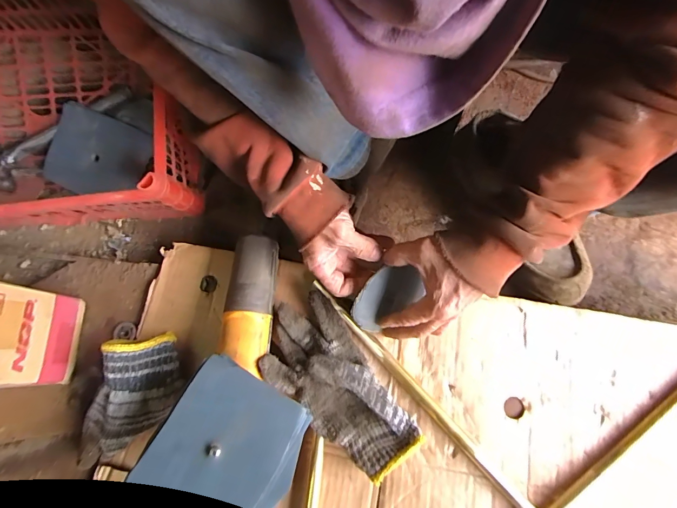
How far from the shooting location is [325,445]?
0.41 m

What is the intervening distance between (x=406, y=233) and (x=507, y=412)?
27.2cm

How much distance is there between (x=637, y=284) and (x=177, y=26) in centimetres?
63.3

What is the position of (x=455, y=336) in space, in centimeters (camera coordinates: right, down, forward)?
(14.9, 10.6, 45.1)

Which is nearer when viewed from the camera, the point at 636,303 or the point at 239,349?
the point at 239,349

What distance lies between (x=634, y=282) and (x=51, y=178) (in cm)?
87.7

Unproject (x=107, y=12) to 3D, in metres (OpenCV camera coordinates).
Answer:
(-0.179, -0.187, 0.275)

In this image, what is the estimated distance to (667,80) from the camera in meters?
0.22

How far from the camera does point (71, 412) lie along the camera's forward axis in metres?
0.43

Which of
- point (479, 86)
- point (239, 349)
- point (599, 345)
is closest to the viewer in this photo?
point (479, 86)

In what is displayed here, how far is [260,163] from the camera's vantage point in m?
0.35

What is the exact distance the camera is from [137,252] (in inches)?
20.65

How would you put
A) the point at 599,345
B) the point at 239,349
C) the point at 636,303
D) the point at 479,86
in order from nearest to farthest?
1. the point at 479,86
2. the point at 239,349
3. the point at 599,345
4. the point at 636,303

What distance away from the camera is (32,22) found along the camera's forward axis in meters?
0.53

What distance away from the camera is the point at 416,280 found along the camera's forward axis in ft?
1.42

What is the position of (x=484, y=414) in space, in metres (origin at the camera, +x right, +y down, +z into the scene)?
(0.174, 0.192, 0.422)

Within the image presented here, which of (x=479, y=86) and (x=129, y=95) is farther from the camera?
(x=129, y=95)

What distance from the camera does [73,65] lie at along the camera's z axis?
1.790 ft

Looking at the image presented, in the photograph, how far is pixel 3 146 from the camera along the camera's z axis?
529 millimetres

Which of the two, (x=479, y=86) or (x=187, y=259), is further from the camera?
(x=187, y=259)

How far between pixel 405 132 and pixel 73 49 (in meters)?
0.60

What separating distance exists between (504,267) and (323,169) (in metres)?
0.21

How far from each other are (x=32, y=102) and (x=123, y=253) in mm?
270
